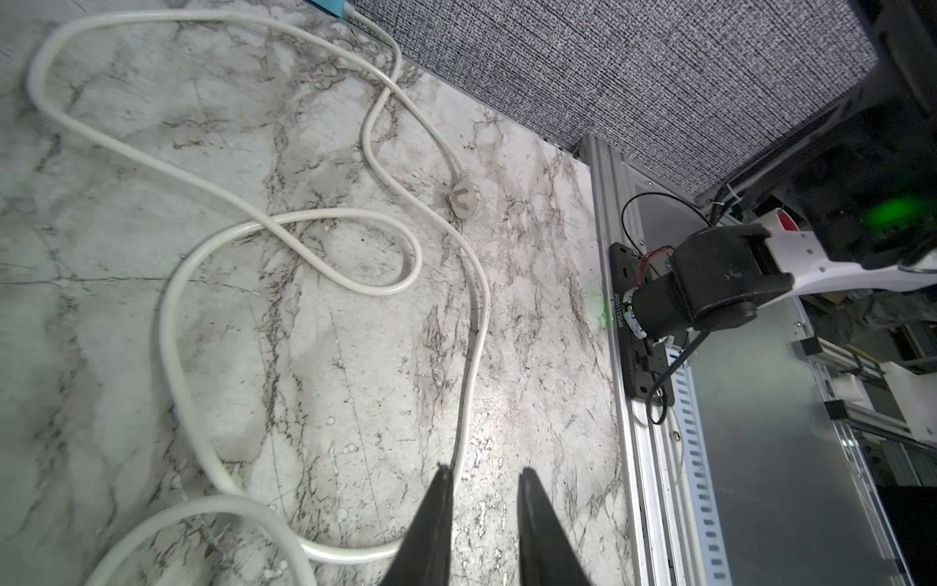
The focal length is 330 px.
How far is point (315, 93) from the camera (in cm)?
31.5
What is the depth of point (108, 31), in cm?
24.6
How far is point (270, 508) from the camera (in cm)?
18.2
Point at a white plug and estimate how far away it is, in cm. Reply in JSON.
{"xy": [463, 198], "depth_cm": 32.8}
